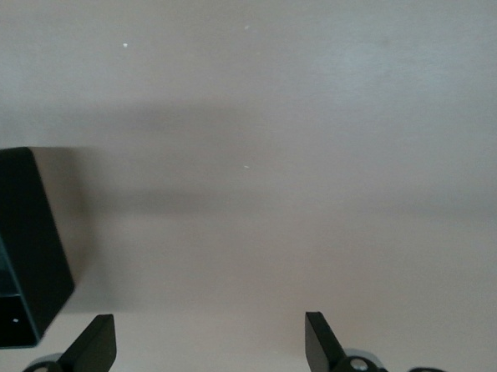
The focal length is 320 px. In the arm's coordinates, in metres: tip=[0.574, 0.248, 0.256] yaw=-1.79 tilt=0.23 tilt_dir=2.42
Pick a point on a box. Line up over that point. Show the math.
Box: at (12, 241)
Spot straight below the gripper: (243, 185)
Offset right in the picture ≈ -0.252 m
Offset up in the picture ≈ -0.044 m
Picture right, in the arm's axes = (cos(yaw), sin(yaw)) = (cos(-1.79), sin(-1.79)) = (-0.217, -0.976)
Picture up, in the arm's axes = (-sin(yaw), cos(yaw)) = (0.976, -0.217)
Move = offset right × picture right + offset up × picture up = -0.252 × (-0.217, -0.976) + (-0.044) × (0.976, -0.217) = (0.012, 0.256) m
Target = tip + move = (0.574, 0.248) + (0.012, 0.256) = (0.586, 0.504) m
Distance to move = √(0.012² + 0.256²) = 0.256 m
Lined up before the move (within 0.02 m)? 0.256 ≥ 0.02, so no
